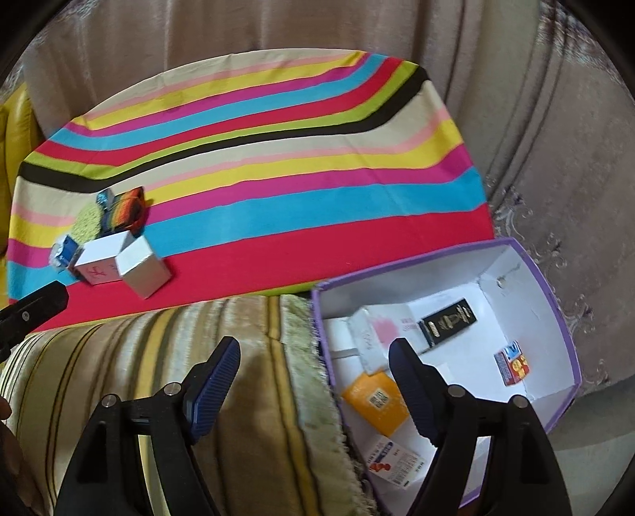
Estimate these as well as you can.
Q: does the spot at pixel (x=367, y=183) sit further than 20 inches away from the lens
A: no
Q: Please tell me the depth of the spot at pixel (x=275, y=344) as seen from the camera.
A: Its depth is about 16.2 centimeters.
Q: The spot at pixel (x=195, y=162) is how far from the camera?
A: Looks like 34.9 centimeters.
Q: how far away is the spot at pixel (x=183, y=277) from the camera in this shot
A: Its depth is about 22.6 centimeters.
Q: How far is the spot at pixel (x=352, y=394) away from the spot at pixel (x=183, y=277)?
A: Roughly 21.8 centimeters.
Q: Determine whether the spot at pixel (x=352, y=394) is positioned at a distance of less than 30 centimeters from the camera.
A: yes
